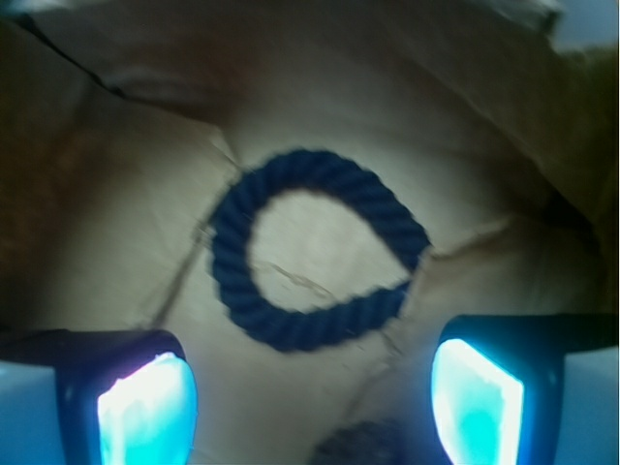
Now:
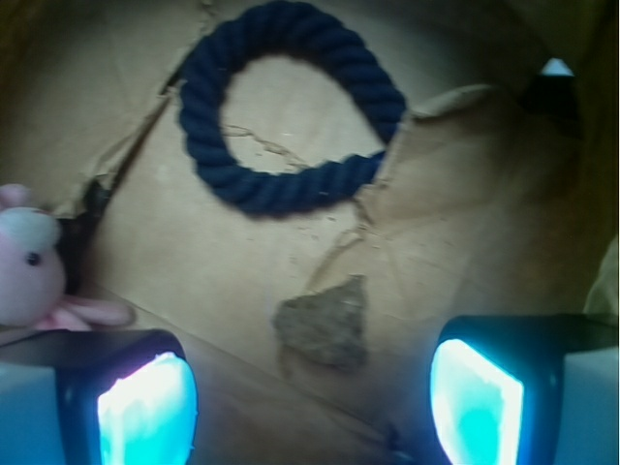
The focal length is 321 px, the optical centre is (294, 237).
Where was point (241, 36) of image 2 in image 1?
[261, 184]
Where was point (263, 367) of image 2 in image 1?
out of view
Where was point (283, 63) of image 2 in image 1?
[304, 198]
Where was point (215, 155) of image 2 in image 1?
[245, 300]
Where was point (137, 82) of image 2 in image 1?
[171, 227]
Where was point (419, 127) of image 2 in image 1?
[440, 262]
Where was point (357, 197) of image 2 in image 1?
[385, 331]
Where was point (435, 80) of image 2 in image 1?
[450, 203]
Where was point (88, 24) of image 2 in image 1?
[124, 173]
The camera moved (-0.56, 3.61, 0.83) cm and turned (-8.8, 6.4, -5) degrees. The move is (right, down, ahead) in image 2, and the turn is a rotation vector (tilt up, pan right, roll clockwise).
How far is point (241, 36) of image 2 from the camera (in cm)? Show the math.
In image 1: (261, 184)
Lens distortion: too large to triangulate
Depth by eye ≈ 13.0 cm
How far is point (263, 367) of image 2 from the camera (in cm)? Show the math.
In image 1: out of view, so can't triangulate
Depth by eye ≈ 13.5 cm
